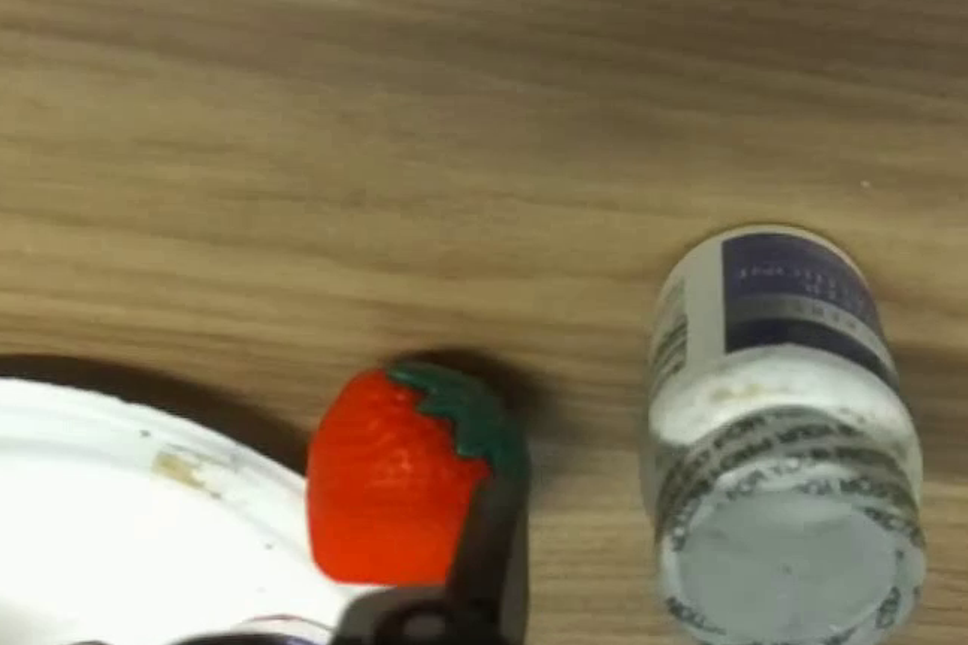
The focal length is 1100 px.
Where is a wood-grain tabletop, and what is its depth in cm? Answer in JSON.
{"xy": [105, 166], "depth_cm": 22.8}
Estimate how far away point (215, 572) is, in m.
0.278
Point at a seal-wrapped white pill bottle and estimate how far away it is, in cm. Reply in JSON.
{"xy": [787, 436], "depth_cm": 16.0}
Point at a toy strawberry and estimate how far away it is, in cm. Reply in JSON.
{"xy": [396, 478], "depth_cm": 21.3}
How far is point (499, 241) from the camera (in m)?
0.231
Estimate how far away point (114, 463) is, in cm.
26.0
